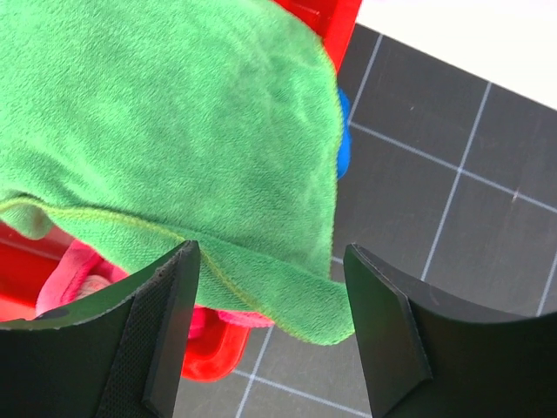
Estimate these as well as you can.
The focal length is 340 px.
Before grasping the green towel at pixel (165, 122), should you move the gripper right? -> no
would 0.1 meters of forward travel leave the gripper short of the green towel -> no
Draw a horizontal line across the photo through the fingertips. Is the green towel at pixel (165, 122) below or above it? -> above
